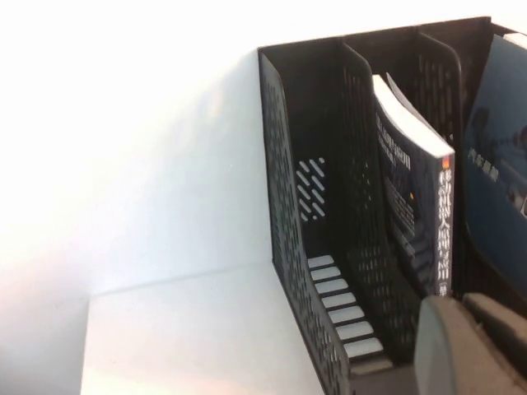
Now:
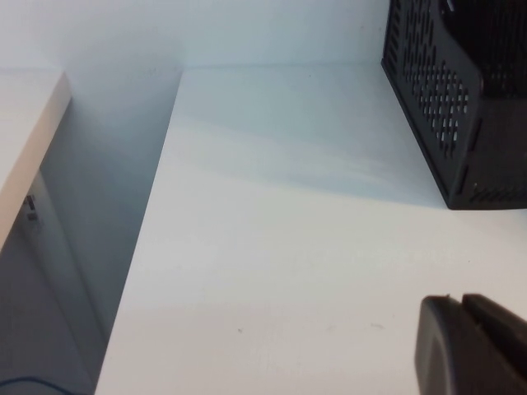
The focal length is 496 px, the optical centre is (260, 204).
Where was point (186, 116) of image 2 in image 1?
[98, 364]
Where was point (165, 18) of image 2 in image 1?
[67, 262]
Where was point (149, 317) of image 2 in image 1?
out of view
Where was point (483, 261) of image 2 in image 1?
out of view
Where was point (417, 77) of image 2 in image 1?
[302, 304]
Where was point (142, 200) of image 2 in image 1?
out of view
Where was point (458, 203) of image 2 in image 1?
out of view
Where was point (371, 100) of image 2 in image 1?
[268, 313]
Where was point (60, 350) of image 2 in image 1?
out of view
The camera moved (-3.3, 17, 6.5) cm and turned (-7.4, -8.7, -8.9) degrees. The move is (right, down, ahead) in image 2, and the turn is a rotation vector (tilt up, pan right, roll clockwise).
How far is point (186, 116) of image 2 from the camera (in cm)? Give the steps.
In image 1: (98, 364)
Lens distortion: small
With the camera's turn undone = (98, 364) rotated by (7.4, 8.7, 8.9) degrees = (165, 272)
Shift in y = 272 - 116 = 156 px
Pixels from centre = 272 - 204 = 68 px
Depth = (focal length * move down - pixels from centre * move ahead) / shift = (496 * 17 - 68 * 6.5) / 156 = (8432 - 442) / 156 = 7990 / 156 = 51.2 cm
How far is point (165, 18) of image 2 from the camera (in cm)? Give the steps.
In image 1: (67, 262)
Lens distortion: small
With the camera's turn undone = (67, 262) rotated by (7.4, 8.7, 8.9) degrees = (148, 173)
Shift in y = 173 - 18 = 155 px
Pixels from centre = 173 - 204 = -31 px
Depth = (focal length * move down - pixels from centre * move ahead) / shift = (496 * 17 - (-31) * 6.5) / 155 = (8432 - (-201.5)) / 155 = 8633.5 / 155 = 55.7 cm
